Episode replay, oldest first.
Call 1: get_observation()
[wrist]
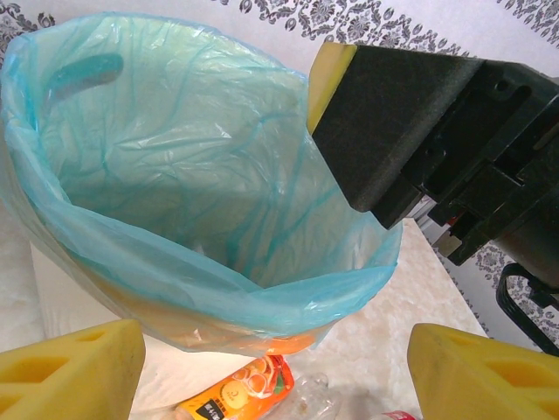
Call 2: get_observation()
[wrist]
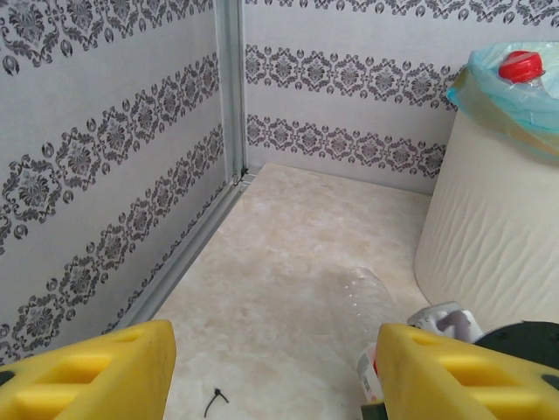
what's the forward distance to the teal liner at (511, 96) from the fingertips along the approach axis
23.1 centimetres.
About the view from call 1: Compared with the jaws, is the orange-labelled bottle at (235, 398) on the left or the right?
Left.
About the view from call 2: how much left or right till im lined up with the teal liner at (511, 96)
Right by 19.6 centimetres.
